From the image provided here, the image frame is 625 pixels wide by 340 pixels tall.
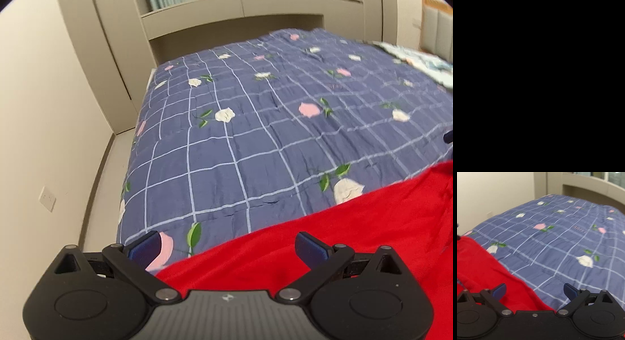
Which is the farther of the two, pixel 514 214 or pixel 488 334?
pixel 514 214

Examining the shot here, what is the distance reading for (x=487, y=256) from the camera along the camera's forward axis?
0.244m

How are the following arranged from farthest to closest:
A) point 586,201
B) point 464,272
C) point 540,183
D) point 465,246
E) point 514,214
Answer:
point 540,183 > point 586,201 > point 514,214 > point 465,246 > point 464,272

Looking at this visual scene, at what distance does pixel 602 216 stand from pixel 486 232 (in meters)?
0.689

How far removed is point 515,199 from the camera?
1282 mm

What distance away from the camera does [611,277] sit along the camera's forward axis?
7.65 inches

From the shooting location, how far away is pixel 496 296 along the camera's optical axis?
0.316ft

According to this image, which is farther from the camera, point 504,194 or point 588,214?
point 504,194

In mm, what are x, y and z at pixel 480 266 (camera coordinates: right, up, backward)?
(-159, -26, -218)

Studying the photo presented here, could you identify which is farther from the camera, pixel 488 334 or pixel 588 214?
pixel 588 214

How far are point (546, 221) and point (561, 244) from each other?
6.14 inches

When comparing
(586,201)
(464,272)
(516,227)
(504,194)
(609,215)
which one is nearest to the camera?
(464,272)

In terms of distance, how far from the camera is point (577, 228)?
37.3 cm

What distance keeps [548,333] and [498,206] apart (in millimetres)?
1423

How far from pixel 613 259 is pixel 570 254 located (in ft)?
0.467

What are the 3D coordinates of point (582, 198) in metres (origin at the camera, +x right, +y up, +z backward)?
(0.695, 0.959, -1.301)

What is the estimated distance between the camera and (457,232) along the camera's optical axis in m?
0.786

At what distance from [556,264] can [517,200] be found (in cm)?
146.6

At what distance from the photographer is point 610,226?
1.361 ft

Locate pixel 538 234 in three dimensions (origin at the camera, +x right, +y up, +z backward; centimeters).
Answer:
(-0.8, 7.4, -32.7)

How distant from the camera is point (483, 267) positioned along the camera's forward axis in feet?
0.713

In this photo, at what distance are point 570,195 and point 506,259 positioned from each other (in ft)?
5.636

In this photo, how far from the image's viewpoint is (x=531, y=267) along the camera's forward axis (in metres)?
0.233
